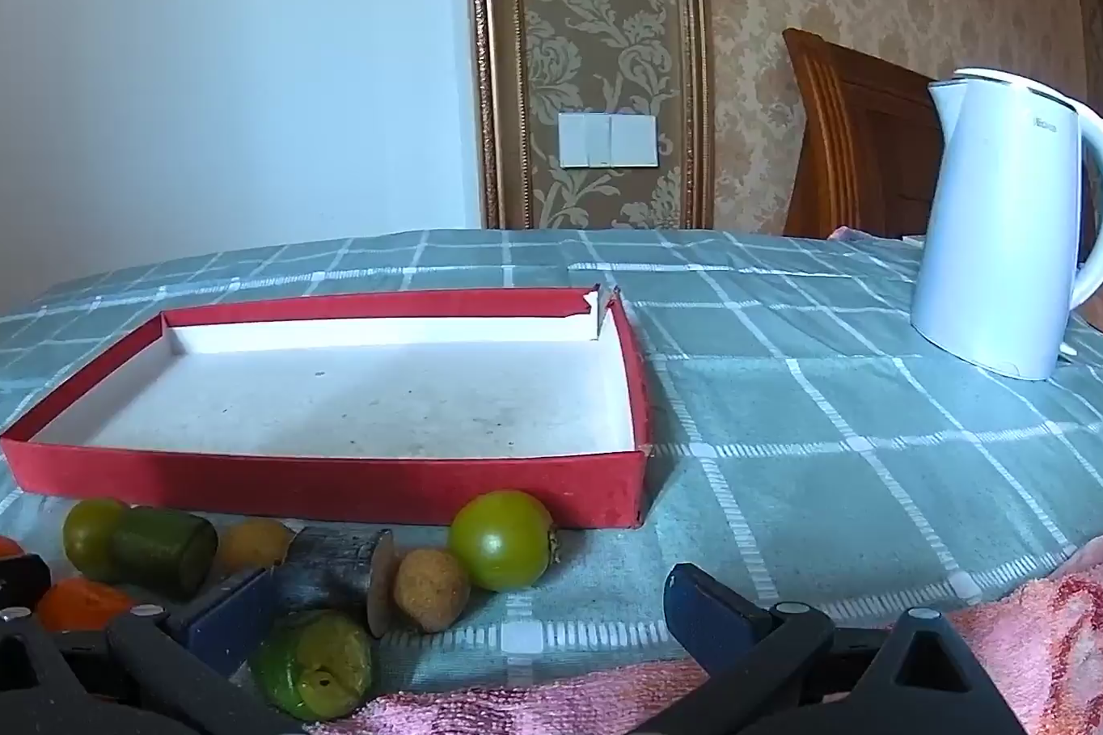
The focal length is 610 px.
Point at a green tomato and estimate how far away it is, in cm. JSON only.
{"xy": [500, 536], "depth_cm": 19.1}
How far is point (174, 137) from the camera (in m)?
0.814
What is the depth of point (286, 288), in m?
0.543
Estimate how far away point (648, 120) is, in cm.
88.1
